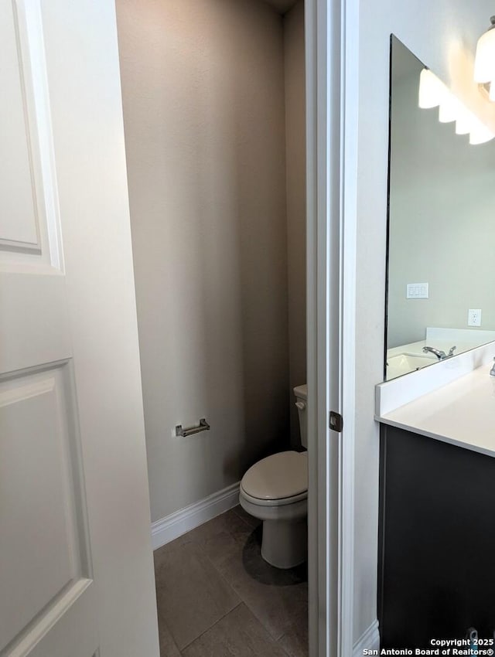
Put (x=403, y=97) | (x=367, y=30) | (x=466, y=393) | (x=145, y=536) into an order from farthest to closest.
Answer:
(x=466, y=393) > (x=403, y=97) > (x=367, y=30) > (x=145, y=536)

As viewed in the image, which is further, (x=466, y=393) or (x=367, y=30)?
(x=466, y=393)

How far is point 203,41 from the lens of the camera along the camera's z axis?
1.61 metres

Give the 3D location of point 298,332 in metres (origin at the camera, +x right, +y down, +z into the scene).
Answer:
(0.32, 0.03, 2.09)

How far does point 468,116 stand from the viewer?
4.94 feet

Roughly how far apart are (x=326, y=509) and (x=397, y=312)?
71 cm

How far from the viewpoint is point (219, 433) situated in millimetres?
1881

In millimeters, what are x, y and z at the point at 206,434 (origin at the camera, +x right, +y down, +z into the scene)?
(-230, 591, 1827)

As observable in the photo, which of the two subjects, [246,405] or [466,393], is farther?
[246,405]

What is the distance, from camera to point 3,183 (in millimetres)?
385

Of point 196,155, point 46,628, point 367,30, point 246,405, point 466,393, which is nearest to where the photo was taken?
point 46,628

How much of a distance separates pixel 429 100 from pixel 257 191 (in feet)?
3.00

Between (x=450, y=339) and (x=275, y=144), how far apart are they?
1459 millimetres

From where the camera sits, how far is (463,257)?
1640 millimetres

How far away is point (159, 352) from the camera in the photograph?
1.62 meters

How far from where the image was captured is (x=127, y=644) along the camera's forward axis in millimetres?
581

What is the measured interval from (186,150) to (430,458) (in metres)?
1.64

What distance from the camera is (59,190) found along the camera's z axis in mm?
449

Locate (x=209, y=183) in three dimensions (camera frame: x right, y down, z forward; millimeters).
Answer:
(-199, -754, 1709)

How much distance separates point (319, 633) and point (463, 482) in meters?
0.69

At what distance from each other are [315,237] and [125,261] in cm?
56

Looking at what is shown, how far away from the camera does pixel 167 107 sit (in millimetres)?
1528

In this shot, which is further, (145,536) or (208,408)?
(208,408)
